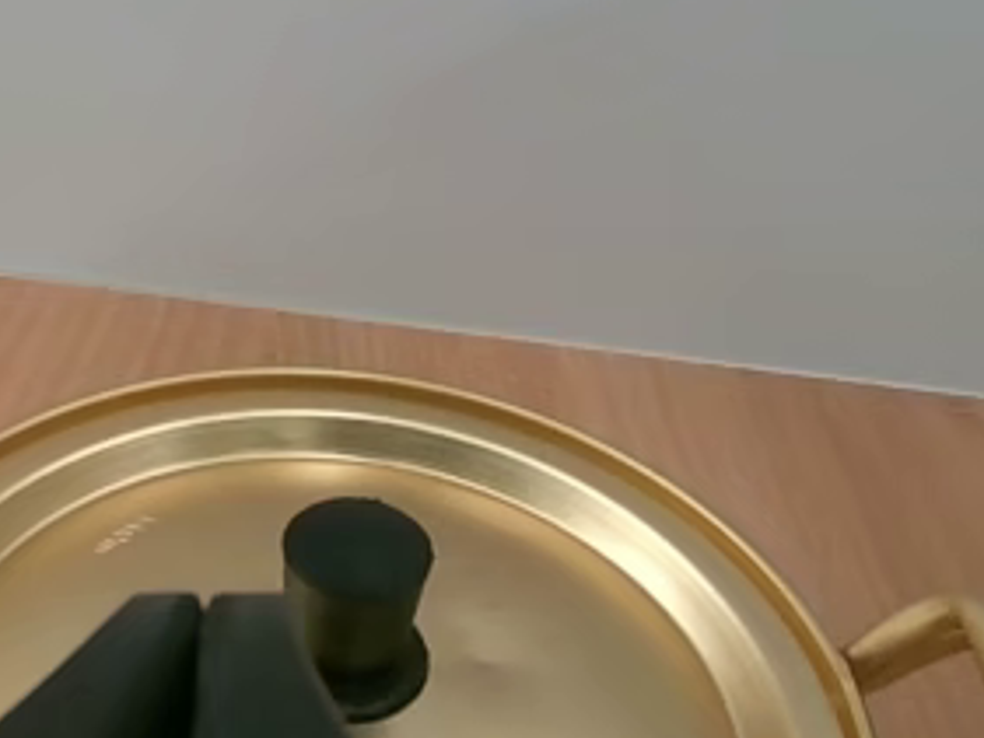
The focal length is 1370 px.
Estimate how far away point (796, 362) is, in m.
0.446
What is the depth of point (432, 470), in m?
0.260
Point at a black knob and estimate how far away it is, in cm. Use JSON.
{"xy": [358, 554], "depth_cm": 20.0}
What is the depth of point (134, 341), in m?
0.406
